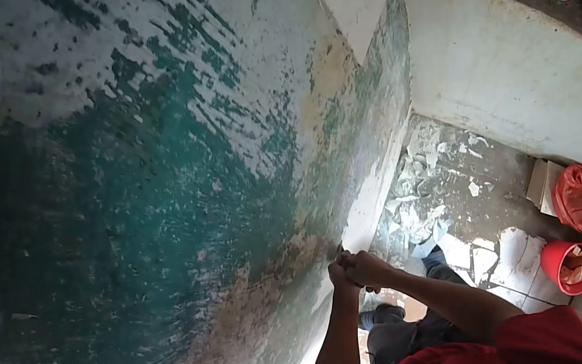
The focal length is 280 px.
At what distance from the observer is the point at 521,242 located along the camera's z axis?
0.999 meters

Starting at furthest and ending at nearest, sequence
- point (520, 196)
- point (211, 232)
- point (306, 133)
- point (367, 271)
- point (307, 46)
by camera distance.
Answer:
point (520, 196) → point (367, 271) → point (306, 133) → point (307, 46) → point (211, 232)

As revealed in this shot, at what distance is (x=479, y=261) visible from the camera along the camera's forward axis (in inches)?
42.62

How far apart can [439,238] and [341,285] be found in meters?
0.887

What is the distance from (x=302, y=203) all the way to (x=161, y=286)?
240 mm

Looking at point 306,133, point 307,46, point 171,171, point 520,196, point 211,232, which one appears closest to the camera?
point 171,171

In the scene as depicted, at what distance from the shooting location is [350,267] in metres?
0.550

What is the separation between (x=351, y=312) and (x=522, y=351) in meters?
0.347

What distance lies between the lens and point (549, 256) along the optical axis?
2.731 ft

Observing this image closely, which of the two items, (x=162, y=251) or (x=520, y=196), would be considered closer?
(x=162, y=251)

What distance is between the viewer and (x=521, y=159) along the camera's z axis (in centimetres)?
102.2

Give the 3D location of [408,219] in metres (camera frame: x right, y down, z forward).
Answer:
(0.572, 0.178, 1.256)

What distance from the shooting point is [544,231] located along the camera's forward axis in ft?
3.094

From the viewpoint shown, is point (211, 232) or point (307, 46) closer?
point (211, 232)

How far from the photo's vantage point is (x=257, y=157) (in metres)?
0.259

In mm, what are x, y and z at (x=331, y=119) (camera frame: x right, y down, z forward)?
(55, -90, 387)

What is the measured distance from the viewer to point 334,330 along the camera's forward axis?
0.450 metres

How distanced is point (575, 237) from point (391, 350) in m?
1.204

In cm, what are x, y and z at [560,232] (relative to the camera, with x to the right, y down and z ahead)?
(132.8, 20.1, 87.7)

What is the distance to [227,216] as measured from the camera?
0.796ft

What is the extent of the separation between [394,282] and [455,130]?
1.027m

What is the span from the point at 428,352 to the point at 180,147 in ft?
1.608
